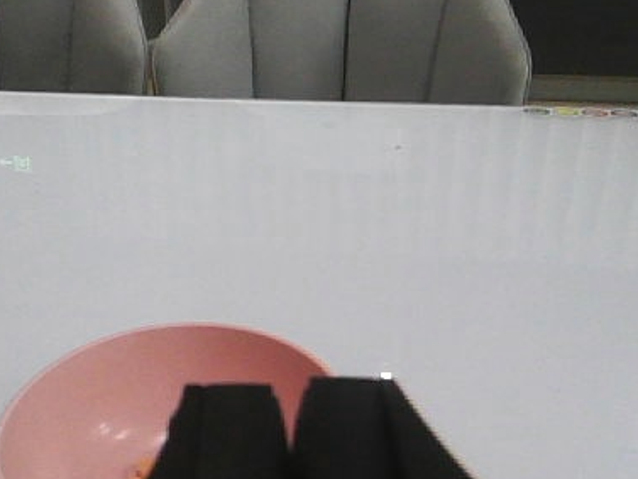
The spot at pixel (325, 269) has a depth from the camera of 55.2 cm.
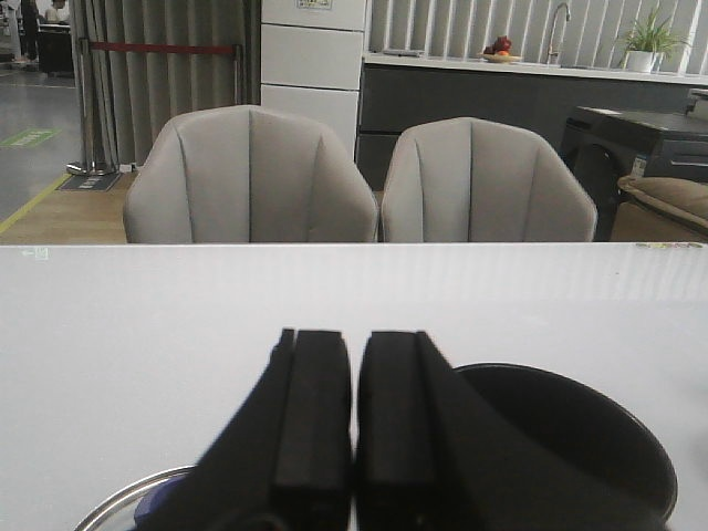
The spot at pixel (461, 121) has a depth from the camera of 128.2 cm.
